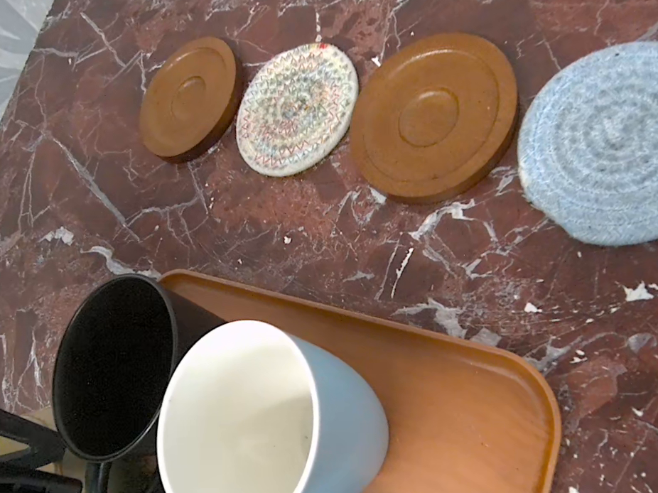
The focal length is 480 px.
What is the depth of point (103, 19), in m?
0.540
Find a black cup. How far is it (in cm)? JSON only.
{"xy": [133, 328], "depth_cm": 27.8}
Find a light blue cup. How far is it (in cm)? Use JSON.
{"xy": [271, 447], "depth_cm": 26.8}
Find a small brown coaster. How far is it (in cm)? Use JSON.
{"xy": [432, 127], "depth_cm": 30.8}
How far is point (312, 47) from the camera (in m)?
0.372
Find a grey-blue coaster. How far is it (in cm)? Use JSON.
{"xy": [636, 124], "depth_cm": 25.2}
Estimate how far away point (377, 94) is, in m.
0.329
